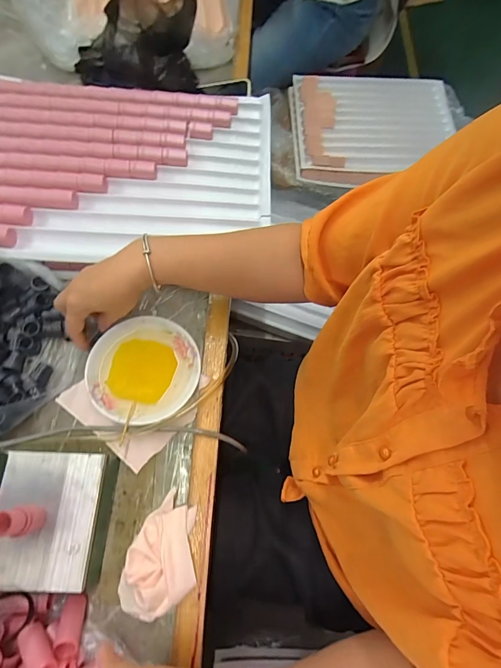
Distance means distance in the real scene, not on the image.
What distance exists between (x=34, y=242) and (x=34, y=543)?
0.349 metres

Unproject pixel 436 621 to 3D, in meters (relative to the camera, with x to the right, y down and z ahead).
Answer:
(0.112, 0.172, 0.219)

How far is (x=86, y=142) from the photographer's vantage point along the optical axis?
52.3cm

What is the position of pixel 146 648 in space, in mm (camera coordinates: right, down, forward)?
(-101, 306, 356)

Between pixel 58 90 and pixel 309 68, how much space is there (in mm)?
733

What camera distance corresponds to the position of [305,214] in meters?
0.933

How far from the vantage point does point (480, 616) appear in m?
0.200

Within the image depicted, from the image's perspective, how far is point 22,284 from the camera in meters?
0.486

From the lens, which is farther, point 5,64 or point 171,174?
point 5,64

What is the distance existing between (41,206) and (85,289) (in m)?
0.187

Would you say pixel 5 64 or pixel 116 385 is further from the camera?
pixel 5 64

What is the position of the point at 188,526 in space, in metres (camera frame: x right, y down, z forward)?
(-0.065, 0.201, 0.383)

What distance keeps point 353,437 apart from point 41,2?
870mm

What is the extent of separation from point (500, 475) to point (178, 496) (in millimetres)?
327

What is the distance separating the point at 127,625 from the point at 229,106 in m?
0.688

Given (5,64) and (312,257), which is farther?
(5,64)

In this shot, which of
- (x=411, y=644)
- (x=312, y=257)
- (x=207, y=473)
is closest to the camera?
(x=411, y=644)

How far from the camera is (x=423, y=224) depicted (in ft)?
0.796

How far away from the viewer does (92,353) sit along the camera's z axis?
0.446 meters

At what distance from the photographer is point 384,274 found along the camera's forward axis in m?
0.277

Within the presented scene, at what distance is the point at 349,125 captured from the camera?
0.909 m

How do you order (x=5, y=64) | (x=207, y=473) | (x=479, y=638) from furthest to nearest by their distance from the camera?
(x=5, y=64)
(x=207, y=473)
(x=479, y=638)

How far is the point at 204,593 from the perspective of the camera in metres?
0.364
